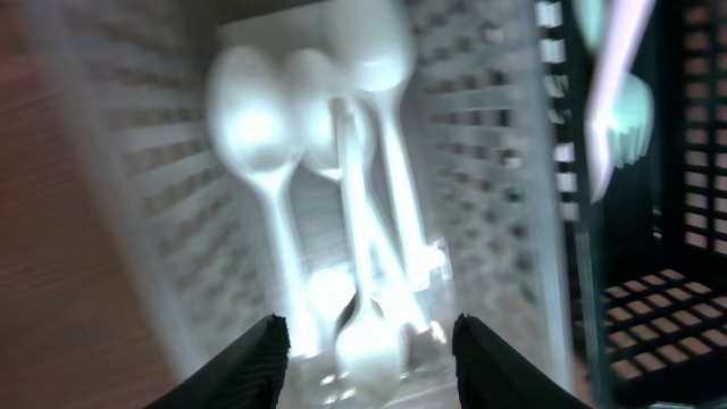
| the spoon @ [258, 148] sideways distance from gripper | Left 2.1 in. |
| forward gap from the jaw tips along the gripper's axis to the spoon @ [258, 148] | 4.2 in. |
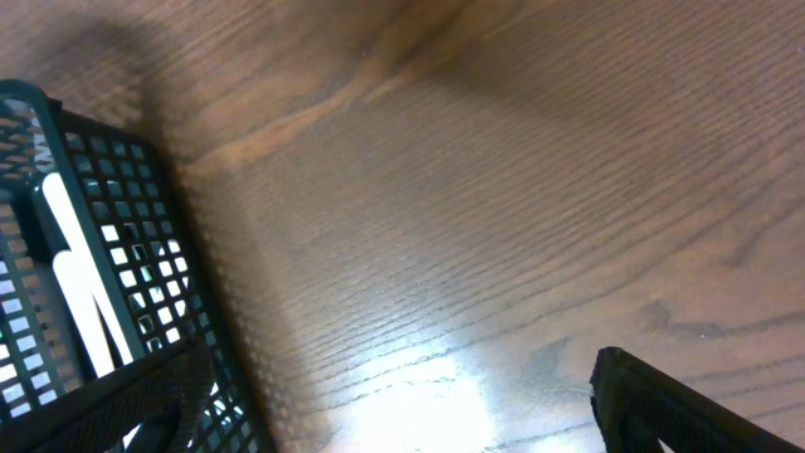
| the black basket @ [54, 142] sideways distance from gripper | Left 6.3 in. |
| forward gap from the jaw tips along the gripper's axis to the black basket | 4.5 in. |
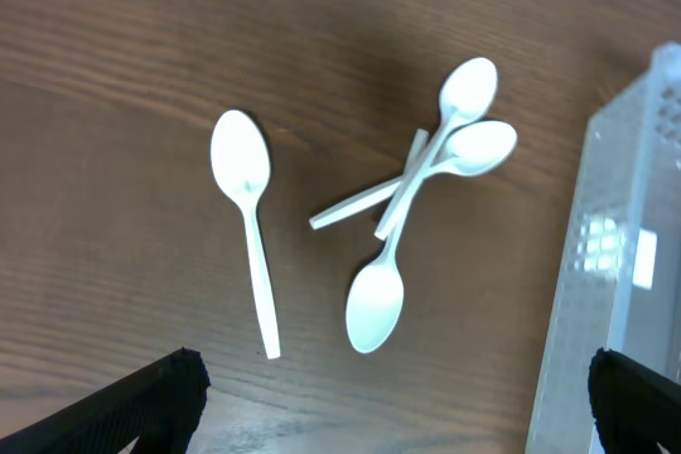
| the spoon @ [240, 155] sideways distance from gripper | Left 4.0 in. |
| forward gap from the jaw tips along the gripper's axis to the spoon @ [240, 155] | 7.9 in. |
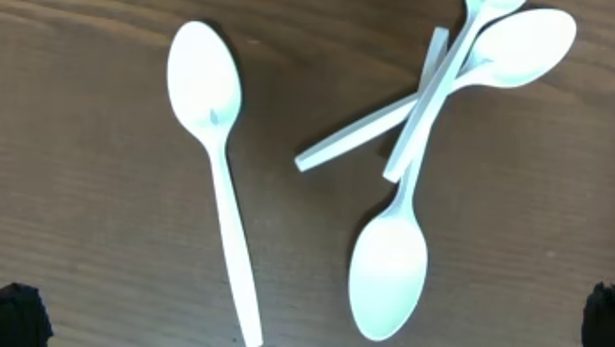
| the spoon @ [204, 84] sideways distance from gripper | Left 2.1 in. |
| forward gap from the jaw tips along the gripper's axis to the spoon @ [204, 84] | 8.2 in. |
